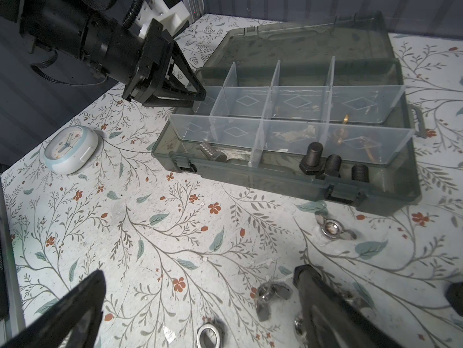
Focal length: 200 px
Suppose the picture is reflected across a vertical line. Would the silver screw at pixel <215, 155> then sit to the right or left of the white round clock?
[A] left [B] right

A

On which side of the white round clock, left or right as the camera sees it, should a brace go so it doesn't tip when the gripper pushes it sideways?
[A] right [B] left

B

